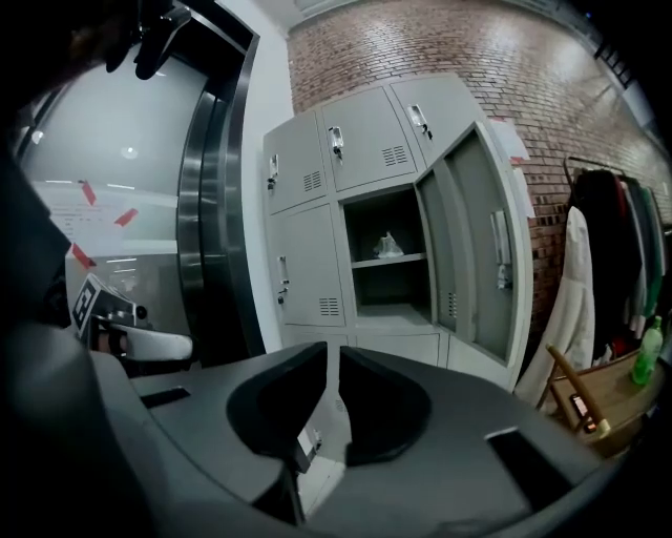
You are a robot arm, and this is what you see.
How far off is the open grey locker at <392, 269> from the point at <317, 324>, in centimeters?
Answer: Roughly 47.4 cm.
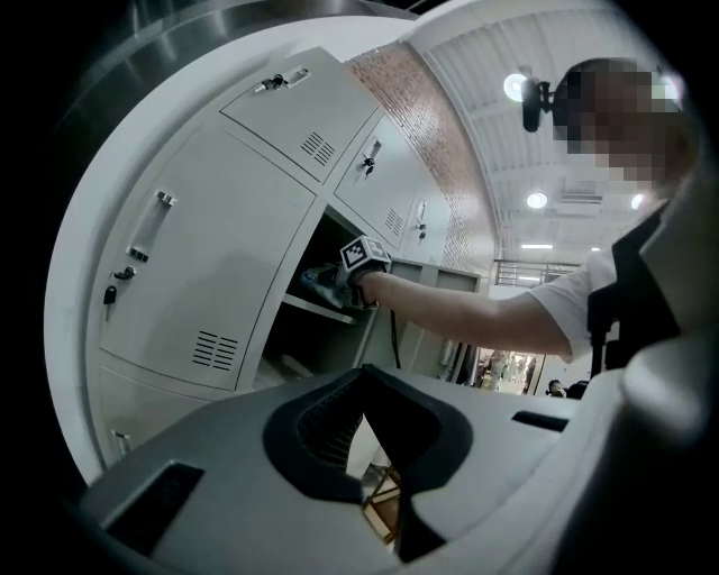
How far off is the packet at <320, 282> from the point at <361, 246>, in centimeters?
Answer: Roughly 15.6 cm.
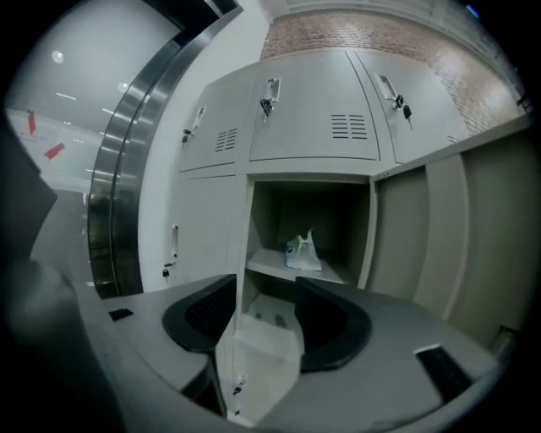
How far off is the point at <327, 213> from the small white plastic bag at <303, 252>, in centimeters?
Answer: Roughly 29.6 cm.
